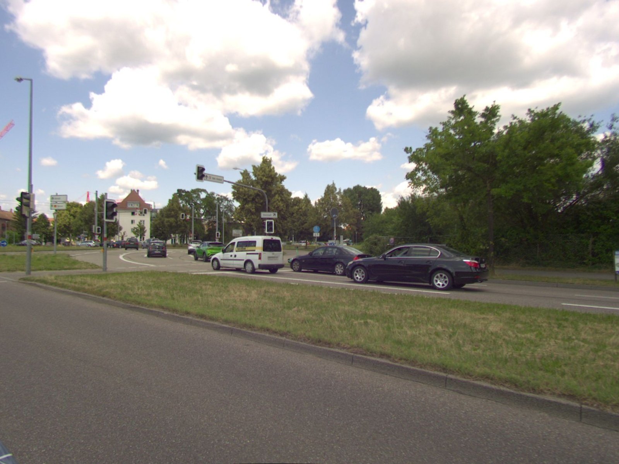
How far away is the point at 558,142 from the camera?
619 inches

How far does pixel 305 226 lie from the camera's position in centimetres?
5260

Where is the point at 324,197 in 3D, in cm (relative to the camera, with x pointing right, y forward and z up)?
(186, 5117, 448)

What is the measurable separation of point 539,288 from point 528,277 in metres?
2.28

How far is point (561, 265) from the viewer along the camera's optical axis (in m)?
20.7

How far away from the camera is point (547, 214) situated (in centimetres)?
2107

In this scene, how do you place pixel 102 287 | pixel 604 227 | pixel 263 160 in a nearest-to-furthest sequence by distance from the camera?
pixel 102 287 → pixel 604 227 → pixel 263 160

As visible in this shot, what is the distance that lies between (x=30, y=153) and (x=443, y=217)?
23.2 meters

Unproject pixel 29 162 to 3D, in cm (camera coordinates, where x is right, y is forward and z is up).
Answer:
(-1456, 1893, 350)

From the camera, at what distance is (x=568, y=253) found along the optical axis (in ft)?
67.6

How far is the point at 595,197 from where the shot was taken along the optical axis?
783 inches

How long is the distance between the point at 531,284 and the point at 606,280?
3.17m

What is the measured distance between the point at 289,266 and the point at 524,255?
43.8 ft

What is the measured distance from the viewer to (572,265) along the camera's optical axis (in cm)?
2044

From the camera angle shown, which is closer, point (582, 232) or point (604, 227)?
point (604, 227)

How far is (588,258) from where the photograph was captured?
804 inches

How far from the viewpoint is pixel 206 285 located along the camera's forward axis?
35.6 ft

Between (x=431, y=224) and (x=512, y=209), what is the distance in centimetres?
503

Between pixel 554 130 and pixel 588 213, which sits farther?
pixel 588 213

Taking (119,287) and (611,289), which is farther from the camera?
(611,289)

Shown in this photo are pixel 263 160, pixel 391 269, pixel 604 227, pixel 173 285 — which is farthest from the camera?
pixel 263 160

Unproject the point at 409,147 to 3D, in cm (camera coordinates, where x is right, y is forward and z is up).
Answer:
(441, 1755, 363)

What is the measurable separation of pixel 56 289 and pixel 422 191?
20338mm
